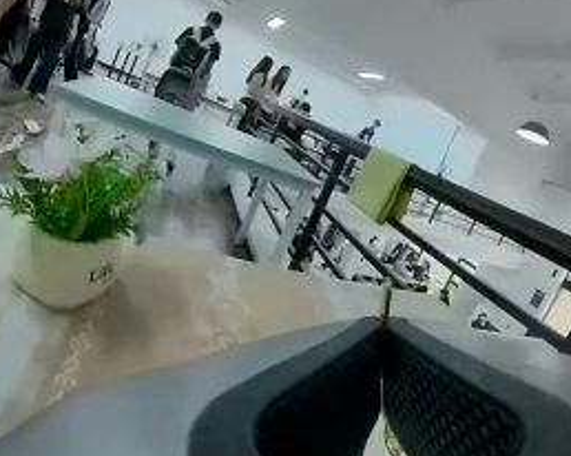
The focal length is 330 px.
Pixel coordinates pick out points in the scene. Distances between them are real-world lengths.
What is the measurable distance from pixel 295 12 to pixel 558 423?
4163 millimetres

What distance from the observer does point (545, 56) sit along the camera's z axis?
9.118ft

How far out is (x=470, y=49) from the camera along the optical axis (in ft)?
11.912

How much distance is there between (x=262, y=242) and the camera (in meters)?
2.208

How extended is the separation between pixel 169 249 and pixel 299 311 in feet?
0.714

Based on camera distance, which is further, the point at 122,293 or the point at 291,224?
the point at 291,224

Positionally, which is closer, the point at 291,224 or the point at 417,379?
the point at 417,379

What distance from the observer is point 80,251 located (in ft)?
1.056

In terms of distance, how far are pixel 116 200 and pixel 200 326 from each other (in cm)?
17.7

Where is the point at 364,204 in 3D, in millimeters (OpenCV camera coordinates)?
(296, -85, 1251)

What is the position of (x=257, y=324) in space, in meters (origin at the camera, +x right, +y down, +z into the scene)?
(-0.039, 0.129, 0.462)

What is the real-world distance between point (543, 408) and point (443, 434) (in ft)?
0.095

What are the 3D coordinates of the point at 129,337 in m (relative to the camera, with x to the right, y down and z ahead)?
(-0.163, 0.116, 0.350)

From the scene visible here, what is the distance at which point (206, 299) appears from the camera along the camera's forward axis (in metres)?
0.462

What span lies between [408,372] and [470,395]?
0.025m

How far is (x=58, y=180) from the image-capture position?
0.272m

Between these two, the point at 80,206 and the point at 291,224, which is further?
the point at 291,224

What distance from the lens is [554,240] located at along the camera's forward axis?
0.598 m

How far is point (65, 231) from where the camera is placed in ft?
1.004

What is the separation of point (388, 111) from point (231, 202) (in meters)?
2.854

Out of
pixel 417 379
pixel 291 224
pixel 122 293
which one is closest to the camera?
pixel 417 379

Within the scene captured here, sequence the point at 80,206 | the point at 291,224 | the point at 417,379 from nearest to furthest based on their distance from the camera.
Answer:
the point at 417,379
the point at 80,206
the point at 291,224

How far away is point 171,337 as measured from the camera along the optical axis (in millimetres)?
378
